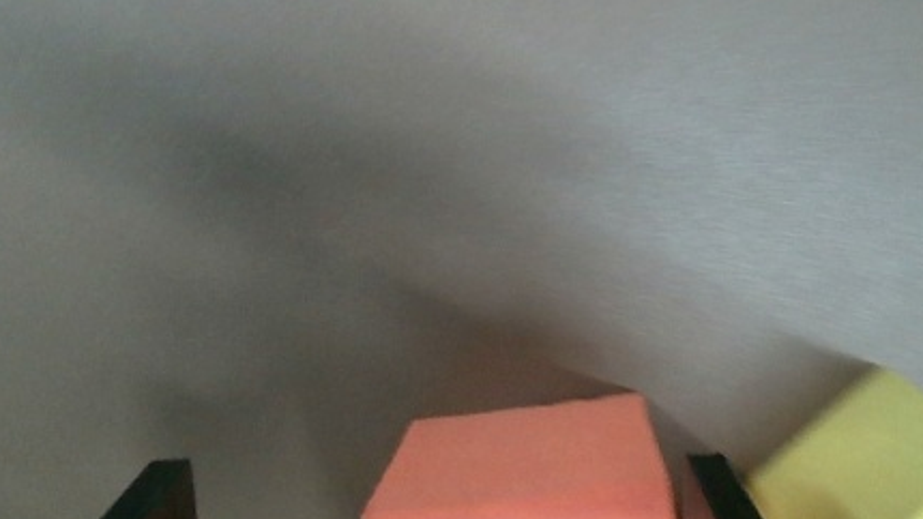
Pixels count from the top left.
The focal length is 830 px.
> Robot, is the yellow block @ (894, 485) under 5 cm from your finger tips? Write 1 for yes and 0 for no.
0
